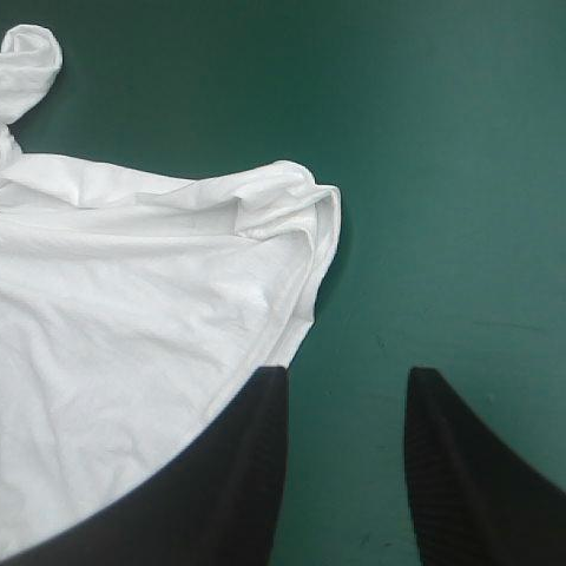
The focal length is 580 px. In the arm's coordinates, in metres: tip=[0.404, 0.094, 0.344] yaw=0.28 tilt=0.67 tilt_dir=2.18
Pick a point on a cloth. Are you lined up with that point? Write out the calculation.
Cloth: at (130, 295)
Going straight down, the gripper lands at: (441, 414)
Offset right in the picture ≈ -0.225 m
Offset up in the picture ≈ 0.082 m
Picture right, in the arm's axes = (cos(yaw), sin(yaw)) = (cos(0.28), sin(0.28)) = (0.961, 0.276)
Picture up, in the arm's axes = (-sin(yaw), cos(yaw)) = (-0.276, 0.961)
Move = offset right * picture right + offset up * picture up = -0.225 * (0.961, 0.276) + 0.082 * (-0.276, 0.961) = (-0.239, 0.017) m
Target = tip + move = (0.404, 0.094) + (-0.239, 0.017) = (0.165, 0.111) m
Length of the move = sqrt((-0.239)^2 + 0.017^2) = 0.240 m
Lined up (within 0.02 m)? 0.240 >= 0.02, so no
